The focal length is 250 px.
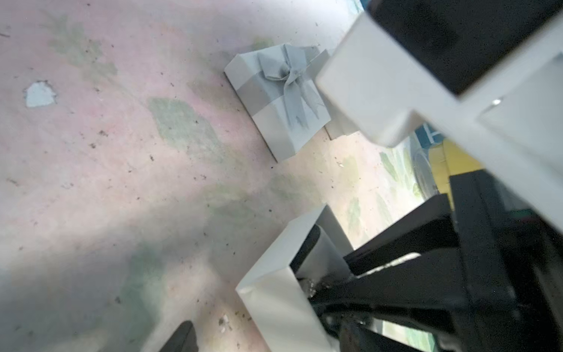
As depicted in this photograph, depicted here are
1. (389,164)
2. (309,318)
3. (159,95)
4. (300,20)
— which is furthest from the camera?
(389,164)

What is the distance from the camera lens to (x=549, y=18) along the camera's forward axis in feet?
0.163

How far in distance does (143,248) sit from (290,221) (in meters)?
0.092

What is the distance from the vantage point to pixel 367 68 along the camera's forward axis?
68mm

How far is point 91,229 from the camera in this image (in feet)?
0.313

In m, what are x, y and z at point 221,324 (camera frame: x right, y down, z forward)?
(-0.030, 0.068, 0.122)

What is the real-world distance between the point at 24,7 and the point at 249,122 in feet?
0.389

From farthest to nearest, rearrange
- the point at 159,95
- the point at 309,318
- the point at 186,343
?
the point at 159,95, the point at 309,318, the point at 186,343

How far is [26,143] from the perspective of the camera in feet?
0.294

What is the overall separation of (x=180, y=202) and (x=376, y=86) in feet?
0.331

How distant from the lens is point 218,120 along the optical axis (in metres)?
0.157

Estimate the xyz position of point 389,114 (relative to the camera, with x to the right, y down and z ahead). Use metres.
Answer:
(0.029, -0.015, 0.070)

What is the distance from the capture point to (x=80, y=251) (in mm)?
91

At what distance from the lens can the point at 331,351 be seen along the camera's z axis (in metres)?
0.106

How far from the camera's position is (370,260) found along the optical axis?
128 millimetres

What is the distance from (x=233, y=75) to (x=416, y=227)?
0.453 ft

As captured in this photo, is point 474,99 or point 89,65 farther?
point 89,65

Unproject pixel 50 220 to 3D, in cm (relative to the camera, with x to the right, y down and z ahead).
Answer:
(-8.5, 1.5, 8.8)

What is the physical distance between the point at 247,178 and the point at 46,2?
12.4cm

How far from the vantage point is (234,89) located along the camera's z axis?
177mm

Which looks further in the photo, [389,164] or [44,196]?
[389,164]

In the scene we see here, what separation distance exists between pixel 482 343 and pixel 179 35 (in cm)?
19.2

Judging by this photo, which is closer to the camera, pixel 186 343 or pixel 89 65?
pixel 186 343
